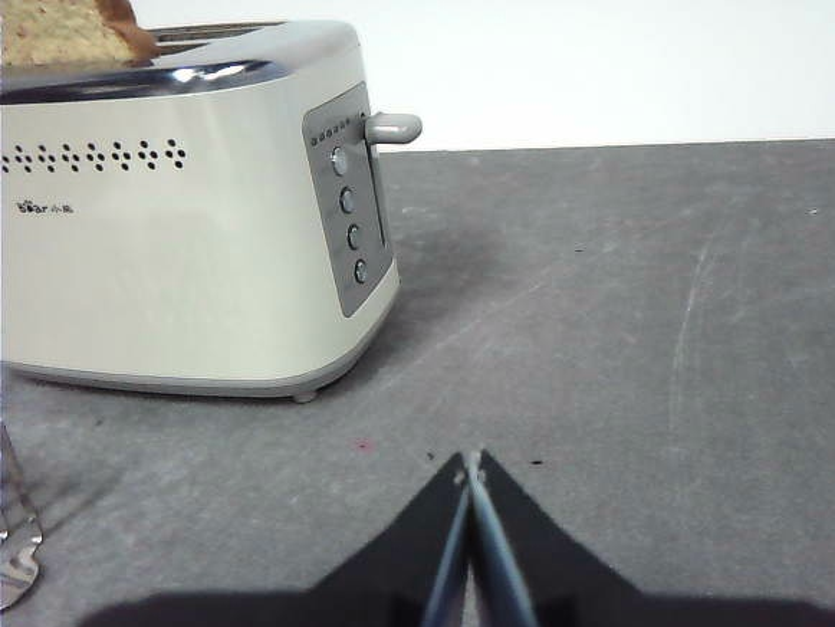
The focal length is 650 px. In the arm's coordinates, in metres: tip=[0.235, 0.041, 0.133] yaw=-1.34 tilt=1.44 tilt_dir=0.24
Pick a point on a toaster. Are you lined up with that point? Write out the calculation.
Toaster: at (178, 214)
Going straight down, the gripper lands: below the image
Offset right in the image ≈ -0.135 m
Offset up in the image ≈ 0.194 m
Image right, in the arm's axes = (cos(yaw), sin(yaw)) = (cos(-1.34), sin(-1.34)) = (0.229, -0.973)
Image up, in the arm's axes = (-sin(yaw), cos(yaw)) = (0.973, 0.229)
Move = offset right × image right + offset up × image up = -0.135 × (0.229, -0.973) + 0.194 × (0.973, 0.229) = (0.158, 0.176) m
Goal = tip + move = (0.235, 0.041) + (0.158, 0.176) = (0.393, 0.217) m
Length of the move = √(0.158² + 0.176²) = 0.237 m
Lined up (within 0.02 m)? 0.237 ≥ 0.02, so no
